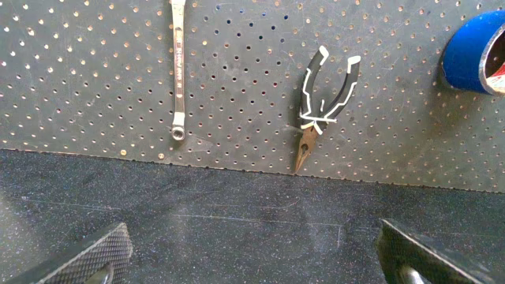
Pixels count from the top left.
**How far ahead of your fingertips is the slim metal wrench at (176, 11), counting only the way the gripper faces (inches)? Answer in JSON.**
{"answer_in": 9.3}

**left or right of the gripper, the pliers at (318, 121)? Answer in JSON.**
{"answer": "right"}

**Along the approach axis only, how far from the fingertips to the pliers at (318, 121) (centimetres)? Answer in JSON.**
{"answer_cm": 22.4}

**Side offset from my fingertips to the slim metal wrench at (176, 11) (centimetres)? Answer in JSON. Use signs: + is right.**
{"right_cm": -9.3}

